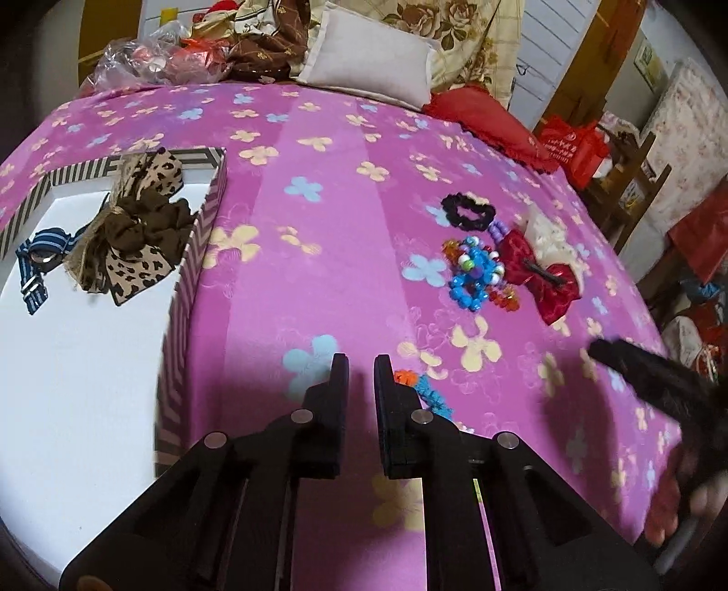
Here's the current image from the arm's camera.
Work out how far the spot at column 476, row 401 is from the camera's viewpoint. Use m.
Somewhere near 0.163 metres.

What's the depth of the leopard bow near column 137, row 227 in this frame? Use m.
About 0.136 metres.

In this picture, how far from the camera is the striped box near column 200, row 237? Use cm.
14.8 centimetres or so.

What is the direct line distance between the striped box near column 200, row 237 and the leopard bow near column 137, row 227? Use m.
Somewhere around 0.051 metres.

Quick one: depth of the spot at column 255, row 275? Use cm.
The camera is 17.2 centimetres from the spot at column 255, row 275.

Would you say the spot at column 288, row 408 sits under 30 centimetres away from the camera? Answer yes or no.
yes

